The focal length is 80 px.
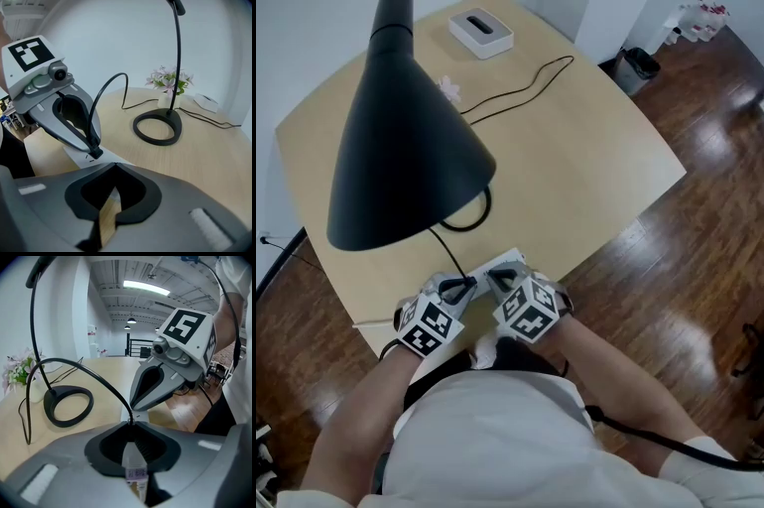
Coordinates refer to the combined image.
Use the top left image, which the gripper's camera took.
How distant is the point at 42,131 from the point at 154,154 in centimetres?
39.4

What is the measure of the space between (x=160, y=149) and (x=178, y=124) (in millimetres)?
117

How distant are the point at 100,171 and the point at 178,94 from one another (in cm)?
38.8

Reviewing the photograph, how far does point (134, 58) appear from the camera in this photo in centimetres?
66.8

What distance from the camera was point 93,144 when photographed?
4.23 inches

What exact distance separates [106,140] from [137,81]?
32.42 inches

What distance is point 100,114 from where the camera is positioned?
315mm

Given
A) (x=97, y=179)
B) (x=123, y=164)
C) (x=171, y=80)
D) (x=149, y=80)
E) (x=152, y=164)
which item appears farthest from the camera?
(x=149, y=80)

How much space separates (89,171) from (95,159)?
0.154ft

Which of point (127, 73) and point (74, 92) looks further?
point (127, 73)

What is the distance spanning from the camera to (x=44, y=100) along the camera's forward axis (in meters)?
0.074

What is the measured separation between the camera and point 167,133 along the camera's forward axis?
0.735 ft

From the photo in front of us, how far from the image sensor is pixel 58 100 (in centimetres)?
8.9

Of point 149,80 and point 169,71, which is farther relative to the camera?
point 149,80

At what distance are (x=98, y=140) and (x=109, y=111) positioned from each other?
246mm

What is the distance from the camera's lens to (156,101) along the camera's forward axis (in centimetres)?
44.7

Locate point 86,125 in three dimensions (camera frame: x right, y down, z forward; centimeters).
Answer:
(-6.2, -0.1, 11.7)

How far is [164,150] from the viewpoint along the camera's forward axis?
0.585ft

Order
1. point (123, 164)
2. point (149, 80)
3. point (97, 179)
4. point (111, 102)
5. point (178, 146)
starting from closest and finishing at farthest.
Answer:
point (97, 179), point (123, 164), point (178, 146), point (149, 80), point (111, 102)

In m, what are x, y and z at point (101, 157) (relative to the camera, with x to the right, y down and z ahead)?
(-0.041, 0.054, 0.125)

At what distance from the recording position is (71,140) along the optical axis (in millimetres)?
87

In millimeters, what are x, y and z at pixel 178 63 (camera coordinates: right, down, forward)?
(171, -192, 190)
